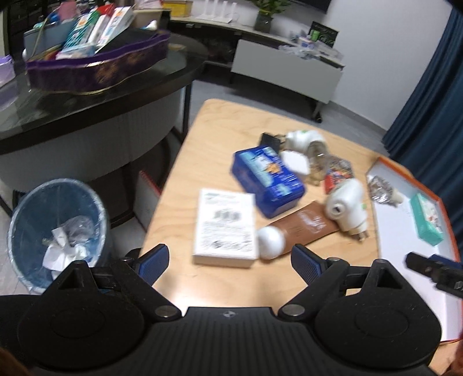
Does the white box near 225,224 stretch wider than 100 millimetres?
No
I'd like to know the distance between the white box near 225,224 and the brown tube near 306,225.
91 millimetres
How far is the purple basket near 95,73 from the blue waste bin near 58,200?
271 millimetres
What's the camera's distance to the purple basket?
226 millimetres
